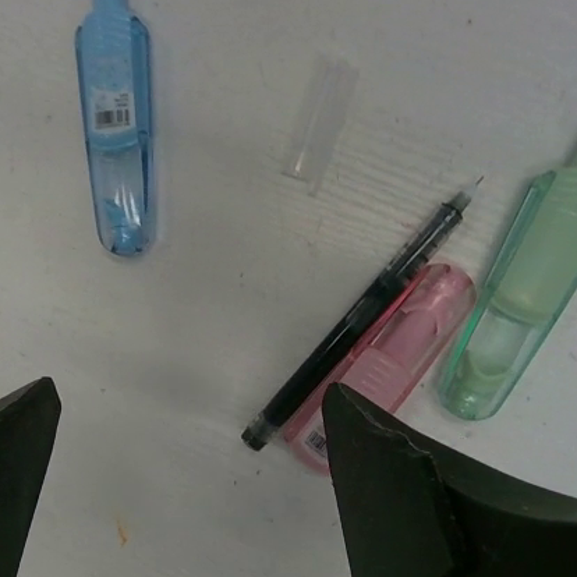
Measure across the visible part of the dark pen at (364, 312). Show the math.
Physical size ≈ 12.5 cm
Endpoints: (248, 445), (483, 177)
Size in the image = √((483 - 248)² + (445 - 177)²) = 356 px
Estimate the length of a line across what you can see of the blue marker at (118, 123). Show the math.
Physical size ≈ 2.4 cm
Endpoints: (84, 125), (151, 123)
Size in the image = √((151 - 84)² + (125 - 123)²) = 67 px
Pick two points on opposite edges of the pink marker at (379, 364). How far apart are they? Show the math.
Physical size ≈ 2.4 cm
Endpoints: (357, 344), (410, 391)
Size in the image = √((410 - 357)² + (391 - 344)²) = 71 px
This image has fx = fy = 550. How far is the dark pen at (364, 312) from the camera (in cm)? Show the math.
Distance = focal length · physical size / size in the image = 550 · 12.5 / 356 = 19.3 cm
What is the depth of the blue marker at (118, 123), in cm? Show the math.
Distance = focal length · physical size / size in the image = 550 · 2.4 / 67 = 19.7 cm
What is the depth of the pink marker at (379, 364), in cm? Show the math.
Distance = focal length · physical size / size in the image = 550 · 2.4 / 71 = 18.6 cm
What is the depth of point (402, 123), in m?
0.186
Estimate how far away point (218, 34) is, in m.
0.196
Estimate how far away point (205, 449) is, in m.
0.217
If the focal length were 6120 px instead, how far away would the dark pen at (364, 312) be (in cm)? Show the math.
Distance = focal length · physical size / size in the image = 6120 · 12.5 / 356 = 214.9 cm
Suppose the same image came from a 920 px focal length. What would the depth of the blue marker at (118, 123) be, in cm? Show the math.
Distance = focal length · physical size / size in the image = 920 · 2.4 / 67 = 33.0 cm
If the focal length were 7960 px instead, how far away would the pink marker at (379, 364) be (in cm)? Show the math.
Distance = focal length · physical size / size in the image = 7960 · 2.4 / 71 = 269.1 cm
